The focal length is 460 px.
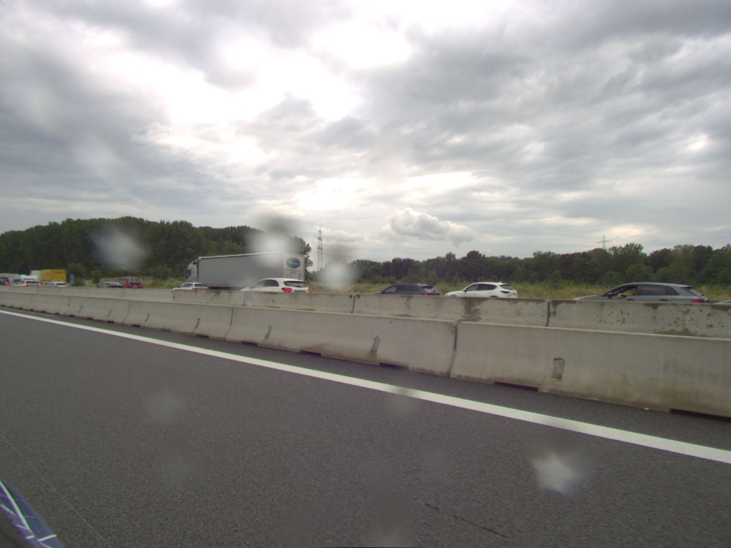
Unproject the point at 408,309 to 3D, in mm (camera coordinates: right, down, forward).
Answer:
(1206, 975, 12746)

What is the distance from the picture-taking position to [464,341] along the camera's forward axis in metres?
6.55

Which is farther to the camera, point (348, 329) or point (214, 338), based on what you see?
point (214, 338)

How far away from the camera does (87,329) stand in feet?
46.1

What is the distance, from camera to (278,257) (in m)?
38.7

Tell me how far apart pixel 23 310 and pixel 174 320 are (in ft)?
51.9

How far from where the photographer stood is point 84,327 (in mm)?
14559

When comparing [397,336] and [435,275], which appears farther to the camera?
[435,275]

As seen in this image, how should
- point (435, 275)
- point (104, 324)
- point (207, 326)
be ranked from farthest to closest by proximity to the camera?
1. point (435, 275)
2. point (104, 324)
3. point (207, 326)

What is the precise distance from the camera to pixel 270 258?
129 feet

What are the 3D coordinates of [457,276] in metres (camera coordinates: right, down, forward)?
(15.05, 0.39, 74.38)

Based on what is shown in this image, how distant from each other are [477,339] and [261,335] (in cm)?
510

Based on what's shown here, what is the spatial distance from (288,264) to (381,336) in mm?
30911

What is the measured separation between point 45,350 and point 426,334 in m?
8.27

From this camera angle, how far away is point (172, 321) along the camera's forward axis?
12616 mm

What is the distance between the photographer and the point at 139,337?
39.0 feet

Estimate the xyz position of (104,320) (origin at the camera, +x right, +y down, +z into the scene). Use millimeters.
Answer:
(-8879, 1530, 15658)

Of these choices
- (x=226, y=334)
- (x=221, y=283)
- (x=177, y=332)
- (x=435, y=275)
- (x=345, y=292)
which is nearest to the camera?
(x=226, y=334)

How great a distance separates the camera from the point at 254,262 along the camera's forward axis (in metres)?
40.9

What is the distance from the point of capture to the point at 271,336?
9640 mm

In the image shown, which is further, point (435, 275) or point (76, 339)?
point (435, 275)

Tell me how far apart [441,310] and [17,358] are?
30.6 feet

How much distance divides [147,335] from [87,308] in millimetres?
6718
